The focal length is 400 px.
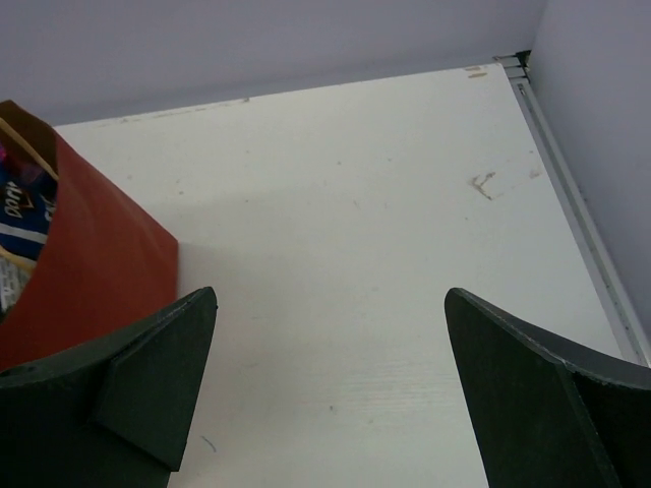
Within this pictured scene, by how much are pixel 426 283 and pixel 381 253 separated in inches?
2.69

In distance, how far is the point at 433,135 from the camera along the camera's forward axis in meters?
0.604

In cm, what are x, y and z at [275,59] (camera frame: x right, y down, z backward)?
(-10.1, -32.9, -68.5)

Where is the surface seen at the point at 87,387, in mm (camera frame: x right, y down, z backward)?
(-45, 25, -72)

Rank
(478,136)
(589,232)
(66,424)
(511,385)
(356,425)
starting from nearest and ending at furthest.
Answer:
(66,424) → (511,385) → (356,425) → (589,232) → (478,136)

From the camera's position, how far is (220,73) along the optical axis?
0.704 meters

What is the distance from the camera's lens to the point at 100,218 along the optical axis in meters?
0.332

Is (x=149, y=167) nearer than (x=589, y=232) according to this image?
No

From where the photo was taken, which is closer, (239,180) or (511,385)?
(511,385)

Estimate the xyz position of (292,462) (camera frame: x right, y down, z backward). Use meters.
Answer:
(-0.042, 0.213, -0.400)

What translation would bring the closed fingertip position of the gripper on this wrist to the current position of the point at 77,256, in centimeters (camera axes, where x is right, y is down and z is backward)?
(-18.3, -1.3, -13.5)

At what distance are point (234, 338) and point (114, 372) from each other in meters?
0.412

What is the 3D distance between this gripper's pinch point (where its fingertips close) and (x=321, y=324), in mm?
330

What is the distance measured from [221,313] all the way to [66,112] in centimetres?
57.4

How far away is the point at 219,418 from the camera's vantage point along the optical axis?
0.432m

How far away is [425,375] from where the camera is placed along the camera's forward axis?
1.398 feet

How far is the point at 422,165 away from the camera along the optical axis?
0.577m

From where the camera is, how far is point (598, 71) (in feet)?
1.650

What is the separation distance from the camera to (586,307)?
1.446 ft

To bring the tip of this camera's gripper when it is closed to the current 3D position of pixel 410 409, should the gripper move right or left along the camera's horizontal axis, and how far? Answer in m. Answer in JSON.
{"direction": "right", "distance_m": 0.081}

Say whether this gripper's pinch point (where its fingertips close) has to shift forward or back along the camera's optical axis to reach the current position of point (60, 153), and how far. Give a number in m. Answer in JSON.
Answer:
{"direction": "forward", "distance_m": 0.144}

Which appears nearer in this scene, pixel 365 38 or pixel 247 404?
pixel 247 404

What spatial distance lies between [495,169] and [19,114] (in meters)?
0.535

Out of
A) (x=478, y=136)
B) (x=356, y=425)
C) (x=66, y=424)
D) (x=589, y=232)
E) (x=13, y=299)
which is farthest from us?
(x=478, y=136)

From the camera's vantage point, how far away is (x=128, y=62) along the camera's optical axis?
0.681 metres

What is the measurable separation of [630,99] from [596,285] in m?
0.215

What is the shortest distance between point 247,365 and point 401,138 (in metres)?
0.393
